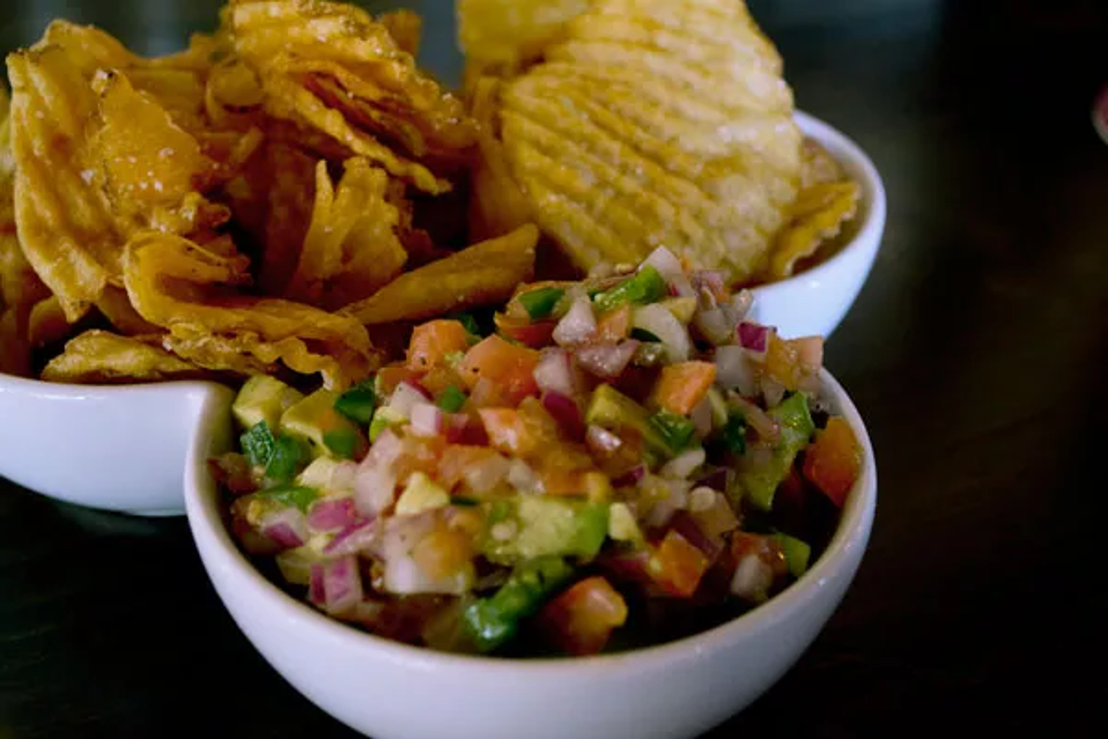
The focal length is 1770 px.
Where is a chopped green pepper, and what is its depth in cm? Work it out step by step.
Pixel: (514, 601)
Opposite edges: (471, 638), (564, 560)
Span in the image = sqrt((564 - 471)^2 + (638 - 560)^2) = 121 px
Actual span: about 1.8 cm
Distance from the camera = focal length * actual span / span in the image = 1770 * 1.8 / 121 = 26.3 cm
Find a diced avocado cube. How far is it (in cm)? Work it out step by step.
Pixel: (543, 529)
Opposite edges: (484, 533), (606, 523)
Span in the image = sqrt((606 - 484)^2 + (533 - 523)^2) = 122 px
Actual span: about 1.9 cm
Distance from the camera = focal length * actual span / span in the image = 1770 * 1.9 / 122 = 27.6 cm
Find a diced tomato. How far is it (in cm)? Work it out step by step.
Pixel: (833, 460)
Opposite edges: (831, 501), (837, 416)
Span in the image = sqrt((837 - 831)^2 + (501 - 416)^2) = 85 px
Actual span: about 1.4 cm
Distance from the camera = focal length * actual span / span in the image = 1770 * 1.4 / 85 = 29.2 cm
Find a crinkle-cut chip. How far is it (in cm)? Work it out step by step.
Pixel: (235, 316)
Opposite edges: (124, 259), (377, 363)
Span in the image = sqrt((377 - 124)^2 + (363 - 259)^2) = 274 px
Actual span: about 5.0 cm
Distance from the camera = focal length * actual span / span in the image = 1770 * 5.0 / 274 = 32.3 cm
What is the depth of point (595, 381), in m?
0.290
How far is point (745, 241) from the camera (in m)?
0.378
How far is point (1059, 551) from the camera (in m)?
0.353
